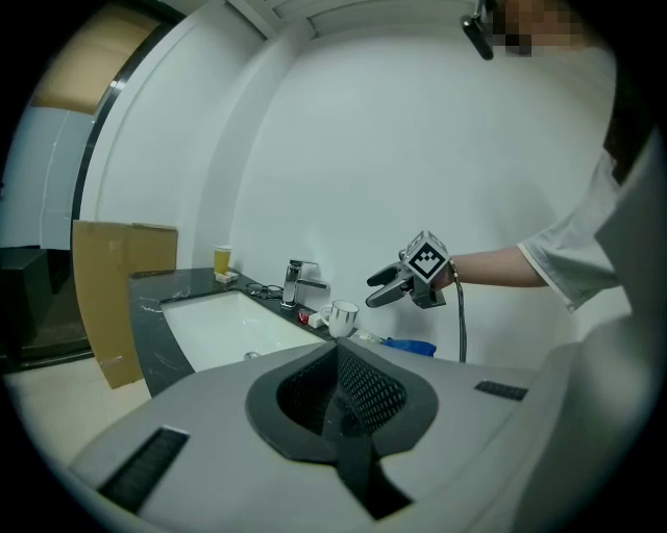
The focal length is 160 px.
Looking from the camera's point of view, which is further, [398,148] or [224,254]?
[224,254]

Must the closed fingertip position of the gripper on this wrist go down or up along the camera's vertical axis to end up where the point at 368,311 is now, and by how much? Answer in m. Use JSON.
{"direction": "down", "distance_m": 0.104}

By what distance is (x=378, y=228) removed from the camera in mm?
488

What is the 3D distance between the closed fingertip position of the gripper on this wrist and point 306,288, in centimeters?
49.9

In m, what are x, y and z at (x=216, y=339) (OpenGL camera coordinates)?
(-0.280, -0.177, -0.296)

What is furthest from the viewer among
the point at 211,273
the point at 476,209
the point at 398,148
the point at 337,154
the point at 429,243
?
the point at 211,273

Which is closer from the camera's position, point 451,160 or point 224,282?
point 451,160

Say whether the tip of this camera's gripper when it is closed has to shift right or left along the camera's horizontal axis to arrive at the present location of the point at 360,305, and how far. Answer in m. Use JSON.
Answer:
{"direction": "right", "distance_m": 0.074}

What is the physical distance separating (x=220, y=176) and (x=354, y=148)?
0.65 m

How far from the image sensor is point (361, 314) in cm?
51.7

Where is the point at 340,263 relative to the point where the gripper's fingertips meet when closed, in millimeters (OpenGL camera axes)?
(8, 56, -431)

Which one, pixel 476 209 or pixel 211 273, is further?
pixel 211 273

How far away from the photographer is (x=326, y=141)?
542 millimetres

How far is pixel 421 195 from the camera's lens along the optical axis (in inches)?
17.07

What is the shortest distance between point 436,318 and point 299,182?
2.297 ft

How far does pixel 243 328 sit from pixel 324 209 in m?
0.47

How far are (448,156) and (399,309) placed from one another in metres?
0.53

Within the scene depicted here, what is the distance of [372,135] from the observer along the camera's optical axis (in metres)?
0.48

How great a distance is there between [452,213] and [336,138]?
1.678 feet

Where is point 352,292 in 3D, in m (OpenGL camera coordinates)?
(0.058, -0.093, -0.527)

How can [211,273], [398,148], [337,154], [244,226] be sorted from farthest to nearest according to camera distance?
[244,226] > [211,273] > [337,154] > [398,148]

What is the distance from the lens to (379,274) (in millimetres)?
389

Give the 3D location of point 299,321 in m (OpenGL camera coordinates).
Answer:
(-0.112, -0.176, -0.466)

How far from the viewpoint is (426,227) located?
434 millimetres

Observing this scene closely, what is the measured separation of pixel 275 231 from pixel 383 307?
0.52 metres

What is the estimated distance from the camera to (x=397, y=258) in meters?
0.47

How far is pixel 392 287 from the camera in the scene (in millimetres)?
296
